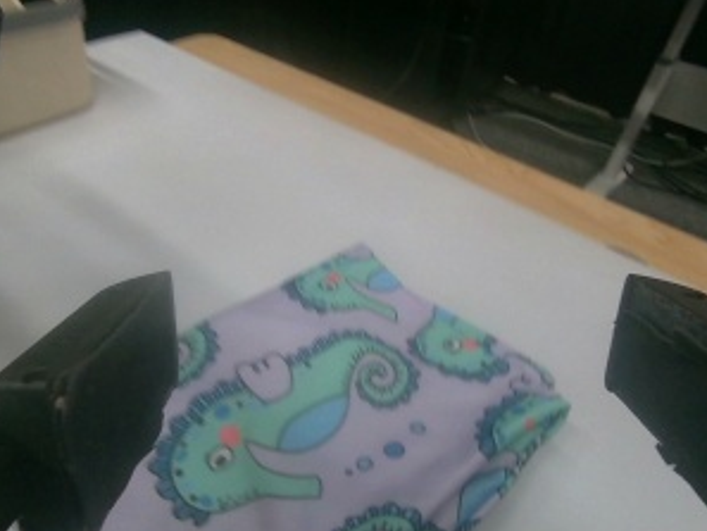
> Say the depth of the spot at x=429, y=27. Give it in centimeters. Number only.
144.4
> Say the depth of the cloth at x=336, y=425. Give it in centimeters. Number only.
21.0
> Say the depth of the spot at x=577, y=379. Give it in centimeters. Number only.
27.2
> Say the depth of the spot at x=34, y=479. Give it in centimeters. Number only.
6.0
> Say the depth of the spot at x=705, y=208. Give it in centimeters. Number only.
161.7
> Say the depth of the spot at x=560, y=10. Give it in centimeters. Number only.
188.3
